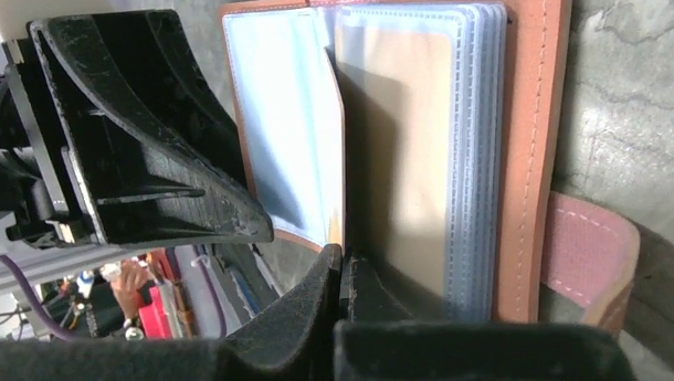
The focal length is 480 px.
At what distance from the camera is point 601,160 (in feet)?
0.276

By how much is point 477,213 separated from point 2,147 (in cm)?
24.8

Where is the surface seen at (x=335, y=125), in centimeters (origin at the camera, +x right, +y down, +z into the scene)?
(0.0, -1.9, 14.3)

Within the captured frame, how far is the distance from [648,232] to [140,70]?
0.225 metres

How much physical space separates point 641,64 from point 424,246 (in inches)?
2.48

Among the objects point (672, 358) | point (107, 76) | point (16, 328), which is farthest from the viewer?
point (16, 328)

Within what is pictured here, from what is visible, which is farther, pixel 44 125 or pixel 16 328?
pixel 16 328

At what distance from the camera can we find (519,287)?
10.1 cm

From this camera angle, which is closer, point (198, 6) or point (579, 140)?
point (579, 140)

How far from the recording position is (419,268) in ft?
0.405

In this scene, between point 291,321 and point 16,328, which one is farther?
point 16,328

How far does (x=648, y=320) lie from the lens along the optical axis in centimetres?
8.3

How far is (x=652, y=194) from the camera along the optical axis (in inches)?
3.04

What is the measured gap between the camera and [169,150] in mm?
207

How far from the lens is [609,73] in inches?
3.12

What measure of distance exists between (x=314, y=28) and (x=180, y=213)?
4.53 inches

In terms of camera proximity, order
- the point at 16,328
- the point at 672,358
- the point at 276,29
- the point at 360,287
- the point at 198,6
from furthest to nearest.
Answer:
the point at 16,328 > the point at 198,6 > the point at 276,29 > the point at 360,287 > the point at 672,358

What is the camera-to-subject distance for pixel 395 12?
4.40 inches

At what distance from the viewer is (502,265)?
0.344ft

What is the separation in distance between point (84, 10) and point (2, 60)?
1.695ft

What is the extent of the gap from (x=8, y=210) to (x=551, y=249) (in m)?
0.322

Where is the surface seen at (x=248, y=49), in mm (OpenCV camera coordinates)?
(-35, -56, 193)

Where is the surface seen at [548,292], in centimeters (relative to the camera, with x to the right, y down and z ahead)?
(4.7, 2.3, 10.4)
